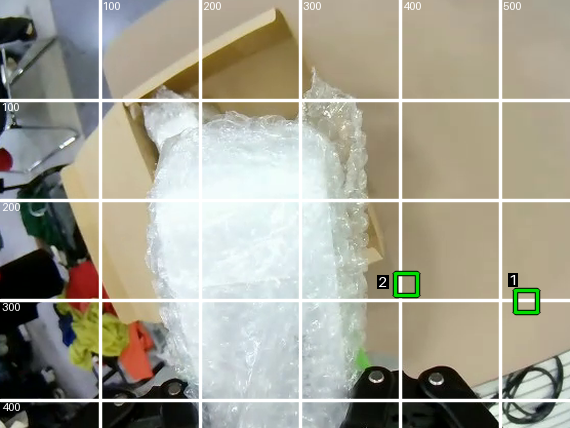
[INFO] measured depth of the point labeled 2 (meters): 0.404
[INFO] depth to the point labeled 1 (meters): 0.371
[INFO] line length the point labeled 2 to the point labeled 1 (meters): 0.156
